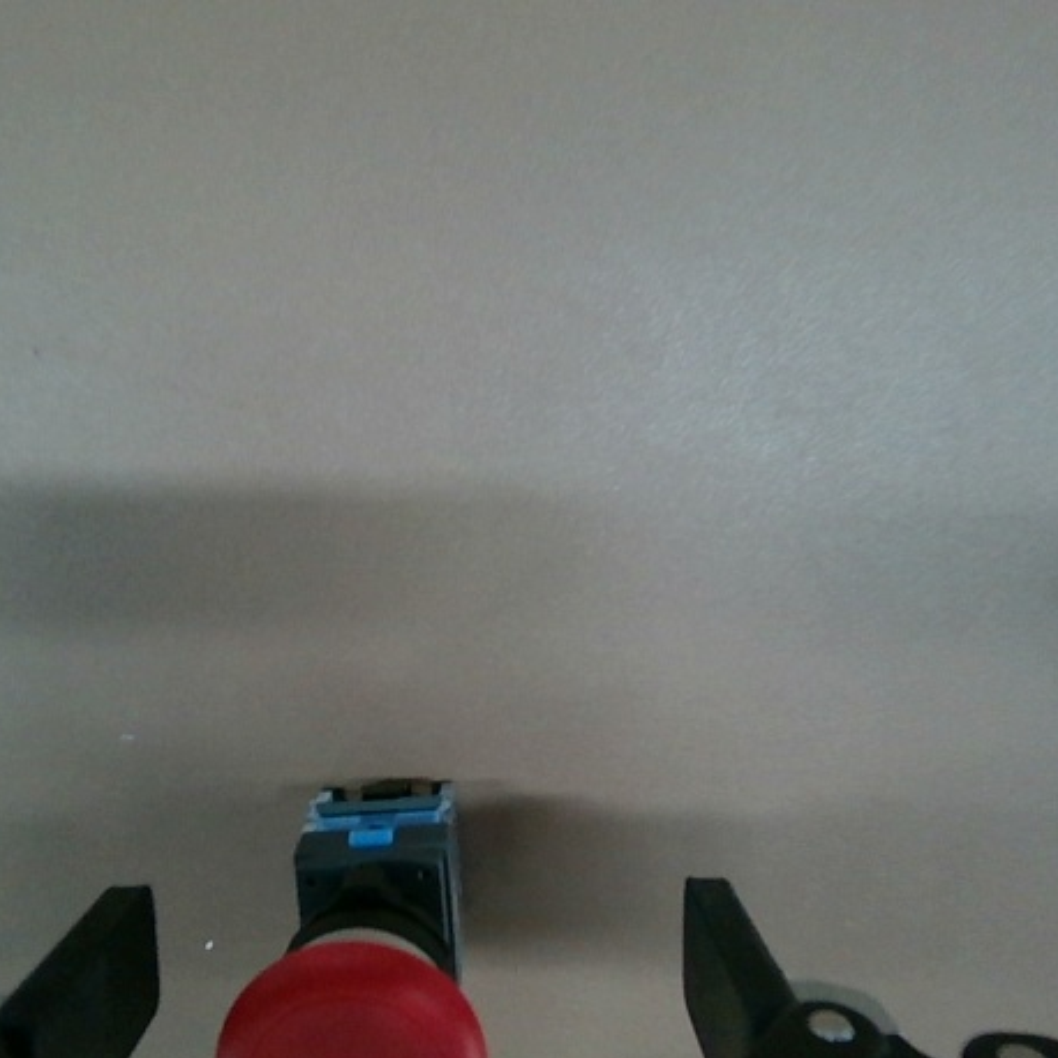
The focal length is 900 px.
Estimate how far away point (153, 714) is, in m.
0.198
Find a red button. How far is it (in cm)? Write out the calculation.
Location: (347, 1026)
Endpoints: (225, 1025), (479, 1025)
Apparent size = 479 - 225 = 254 px
Real size ~ 3.7 cm
Depth = focal length * real size / apparent size = 900 * 3.7 / 254 = 13.1 cm
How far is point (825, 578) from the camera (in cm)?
19.8
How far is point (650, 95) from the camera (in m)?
0.185
